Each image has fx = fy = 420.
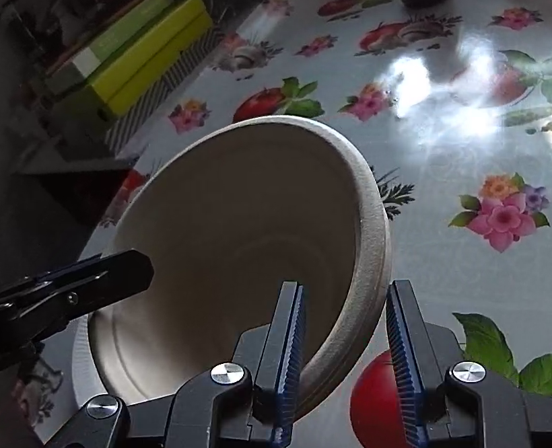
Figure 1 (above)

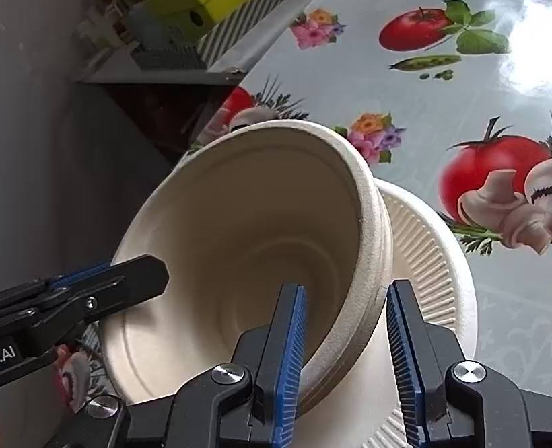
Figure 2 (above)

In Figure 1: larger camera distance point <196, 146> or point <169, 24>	Point <169, 24>.
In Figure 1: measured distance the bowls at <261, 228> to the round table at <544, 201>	16.2cm.
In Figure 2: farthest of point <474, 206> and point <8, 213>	Point <8, 213>.
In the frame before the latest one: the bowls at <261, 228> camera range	19.2cm.
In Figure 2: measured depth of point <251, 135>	17.8cm.
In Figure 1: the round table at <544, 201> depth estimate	20.4cm.
